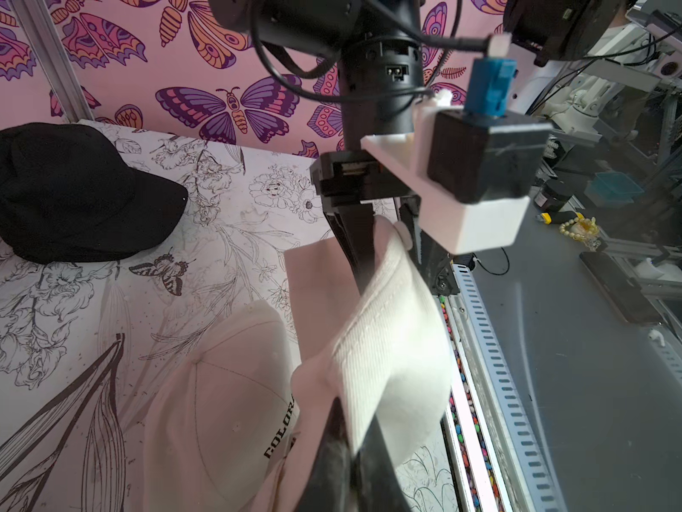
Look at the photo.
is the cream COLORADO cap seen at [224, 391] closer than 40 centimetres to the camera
Yes.

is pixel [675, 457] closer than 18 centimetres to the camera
No.

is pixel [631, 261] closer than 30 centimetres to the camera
No.

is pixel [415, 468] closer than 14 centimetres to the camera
No.

